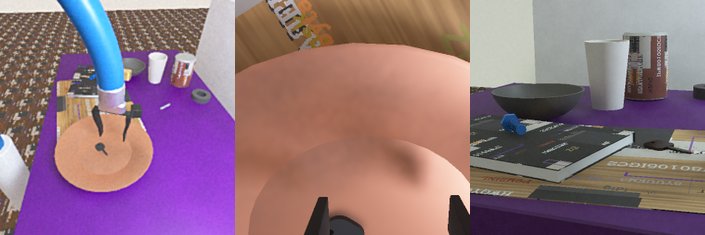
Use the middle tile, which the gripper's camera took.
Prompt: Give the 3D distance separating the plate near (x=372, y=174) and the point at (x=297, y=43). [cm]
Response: Around 8.1 centimetres.

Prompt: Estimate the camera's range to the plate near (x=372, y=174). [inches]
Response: 6.3 inches, roughly.

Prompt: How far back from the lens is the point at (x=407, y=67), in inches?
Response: The point at (x=407, y=67) sits about 4.6 inches away.

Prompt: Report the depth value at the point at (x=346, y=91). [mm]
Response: Approximately 130 millimetres.

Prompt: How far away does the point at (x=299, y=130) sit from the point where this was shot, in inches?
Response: It's 5.8 inches away.

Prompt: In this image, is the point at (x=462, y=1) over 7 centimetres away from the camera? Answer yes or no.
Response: yes

